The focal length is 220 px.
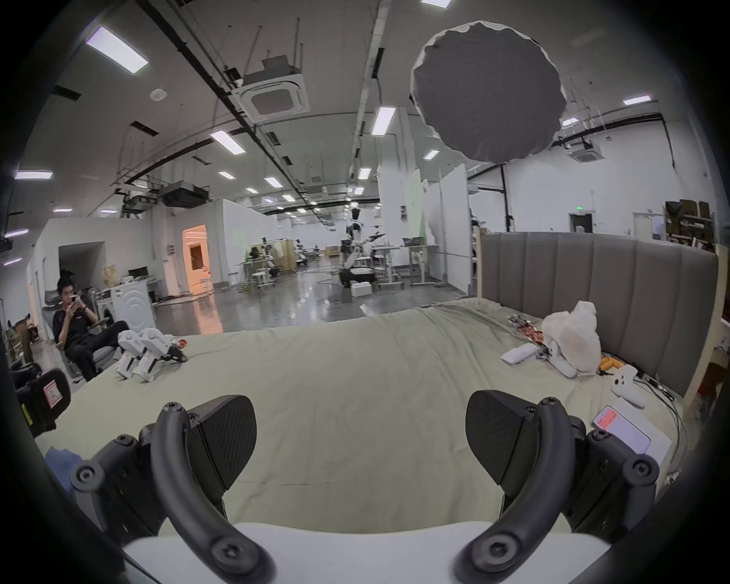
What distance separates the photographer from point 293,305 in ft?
11.180

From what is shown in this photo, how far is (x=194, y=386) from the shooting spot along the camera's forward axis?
1.606 feet

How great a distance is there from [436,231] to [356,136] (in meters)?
3.991

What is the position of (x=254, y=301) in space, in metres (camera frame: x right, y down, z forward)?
(-2.228, 0.174, 3.979)

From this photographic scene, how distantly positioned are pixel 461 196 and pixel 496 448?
9.808 feet

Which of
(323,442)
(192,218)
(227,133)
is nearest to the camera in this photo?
(323,442)

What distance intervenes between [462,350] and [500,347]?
126 mm

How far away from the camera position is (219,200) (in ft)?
17.827

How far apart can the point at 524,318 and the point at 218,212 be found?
760.5 cm

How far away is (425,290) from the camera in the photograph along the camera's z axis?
3444 millimetres

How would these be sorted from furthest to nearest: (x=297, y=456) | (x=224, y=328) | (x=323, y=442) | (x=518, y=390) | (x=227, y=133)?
(x=227, y=133)
(x=224, y=328)
(x=518, y=390)
(x=323, y=442)
(x=297, y=456)

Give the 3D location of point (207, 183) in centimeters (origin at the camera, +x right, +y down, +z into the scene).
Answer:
(-520.6, -360.8, 526.9)

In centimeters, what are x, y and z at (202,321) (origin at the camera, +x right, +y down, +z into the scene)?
(-278.4, 48.7, 300.6)

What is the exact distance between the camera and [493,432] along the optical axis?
68 mm

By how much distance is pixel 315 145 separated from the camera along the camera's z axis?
19.273 ft

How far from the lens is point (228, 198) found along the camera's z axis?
20.217 ft

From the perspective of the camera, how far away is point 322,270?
653.6 centimetres

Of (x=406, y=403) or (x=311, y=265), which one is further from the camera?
(x=311, y=265)

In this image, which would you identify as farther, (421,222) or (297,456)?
(421,222)

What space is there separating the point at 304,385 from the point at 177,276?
304.94 inches

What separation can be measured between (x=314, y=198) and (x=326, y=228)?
128.8cm

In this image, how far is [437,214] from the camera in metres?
3.437

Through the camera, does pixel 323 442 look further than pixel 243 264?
No
